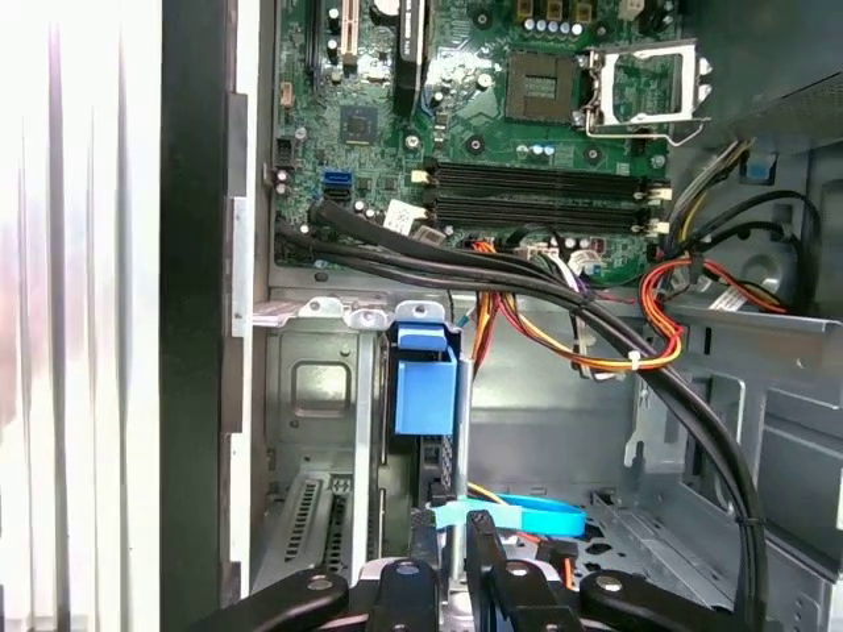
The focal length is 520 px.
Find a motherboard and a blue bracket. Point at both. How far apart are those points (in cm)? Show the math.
Motherboard: pixel (428, 115), depth ≈ 30.5 cm
Blue bracket: pixel (426, 398), depth ≈ 18.6 cm
Offset across the image ≈ 14.9 cm
Depth offset = 30.5 - 18.6 = 11.9 cm
Total distance = sqrt(offset across the image^2 + depth offset^2) = sqrt(14.9^2 + 11.9^2) = 19.1 cm
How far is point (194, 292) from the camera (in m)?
0.158
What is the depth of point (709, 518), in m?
0.281
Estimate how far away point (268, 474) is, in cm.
32.6
